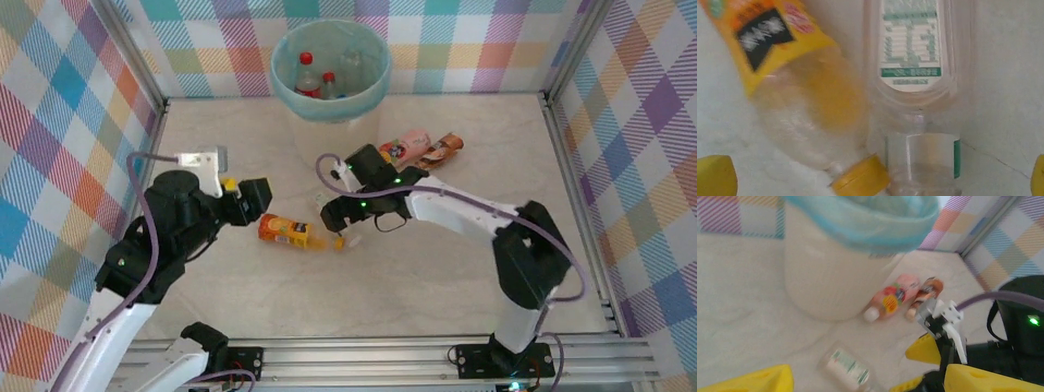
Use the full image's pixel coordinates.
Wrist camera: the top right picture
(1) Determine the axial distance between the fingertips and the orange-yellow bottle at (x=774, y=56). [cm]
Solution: Approximately 8.6 centimeters
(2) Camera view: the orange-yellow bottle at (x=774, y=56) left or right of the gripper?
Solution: Left
